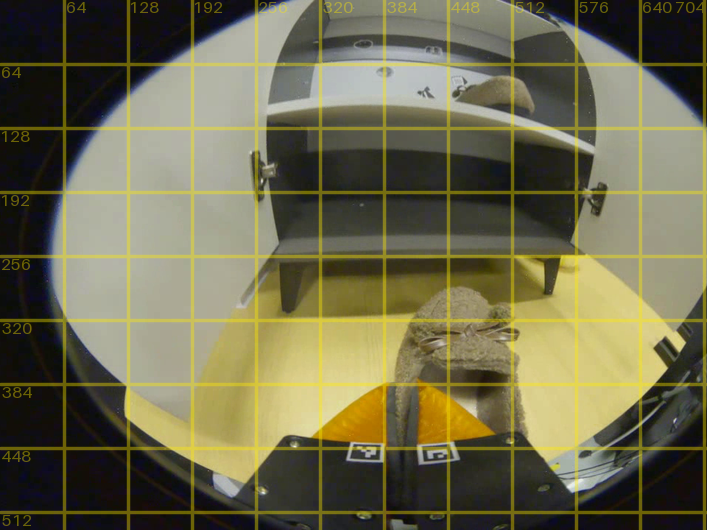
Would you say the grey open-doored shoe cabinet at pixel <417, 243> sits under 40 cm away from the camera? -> Yep
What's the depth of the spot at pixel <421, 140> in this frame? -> 40.4 cm
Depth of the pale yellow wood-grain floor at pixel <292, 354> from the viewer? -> 26.9 cm
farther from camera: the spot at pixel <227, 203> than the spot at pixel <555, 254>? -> Nope
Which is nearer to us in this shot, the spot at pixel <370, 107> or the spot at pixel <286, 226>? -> The spot at pixel <370, 107>
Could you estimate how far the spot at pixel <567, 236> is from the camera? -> 27.1 cm
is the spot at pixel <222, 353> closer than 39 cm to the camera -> Yep
